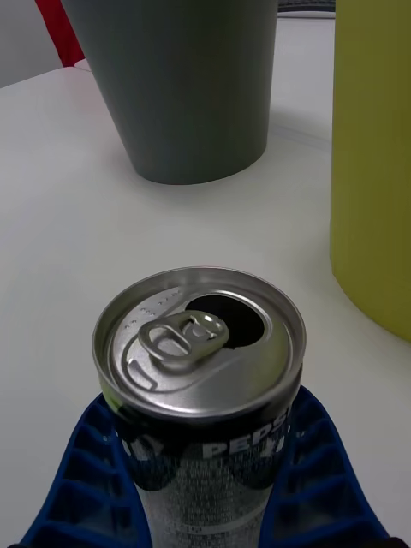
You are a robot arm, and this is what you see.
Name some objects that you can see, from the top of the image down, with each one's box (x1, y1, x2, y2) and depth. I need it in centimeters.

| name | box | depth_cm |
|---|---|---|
| yellow cylindrical container | [331, 0, 411, 340] | 16.3 |
| gray cup | [63, 0, 277, 184] | 26.5 |

